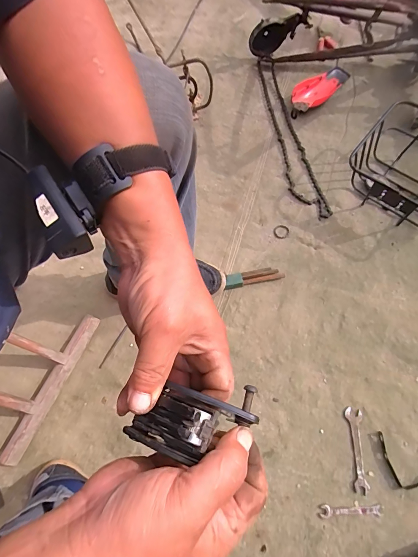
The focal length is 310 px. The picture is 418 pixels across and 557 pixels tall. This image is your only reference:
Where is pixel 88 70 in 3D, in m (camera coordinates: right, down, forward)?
(-0.084, -0.145, 0.224)

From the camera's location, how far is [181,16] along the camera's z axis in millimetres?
1048

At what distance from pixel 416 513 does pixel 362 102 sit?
931 millimetres

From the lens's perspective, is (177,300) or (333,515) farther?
(333,515)

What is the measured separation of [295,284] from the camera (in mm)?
698

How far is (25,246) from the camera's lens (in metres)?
0.360

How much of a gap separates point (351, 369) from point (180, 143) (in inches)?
21.76

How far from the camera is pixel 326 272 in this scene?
703mm

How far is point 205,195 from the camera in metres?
0.799

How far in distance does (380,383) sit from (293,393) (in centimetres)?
18.0

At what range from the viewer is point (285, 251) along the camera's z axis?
2.414ft

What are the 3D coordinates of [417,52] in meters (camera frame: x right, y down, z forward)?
(0.497, -0.538, 0.745)

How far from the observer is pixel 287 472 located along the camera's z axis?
0.576m

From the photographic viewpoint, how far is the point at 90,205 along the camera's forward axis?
24.8 cm

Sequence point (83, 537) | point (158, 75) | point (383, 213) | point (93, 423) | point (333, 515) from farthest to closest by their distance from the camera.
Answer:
point (383, 213), point (93, 423), point (333, 515), point (158, 75), point (83, 537)

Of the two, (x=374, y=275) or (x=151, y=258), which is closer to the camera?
(x=151, y=258)

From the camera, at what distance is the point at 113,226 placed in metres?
0.246

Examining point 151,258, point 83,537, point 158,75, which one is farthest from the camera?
point 158,75

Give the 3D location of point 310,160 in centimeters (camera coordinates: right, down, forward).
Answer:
(26.2, -30.1, 80.0)

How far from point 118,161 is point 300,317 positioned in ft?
1.796

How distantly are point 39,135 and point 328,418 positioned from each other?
65.0 cm

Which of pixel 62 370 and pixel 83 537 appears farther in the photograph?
pixel 62 370

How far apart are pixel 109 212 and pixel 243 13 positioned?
1134 millimetres
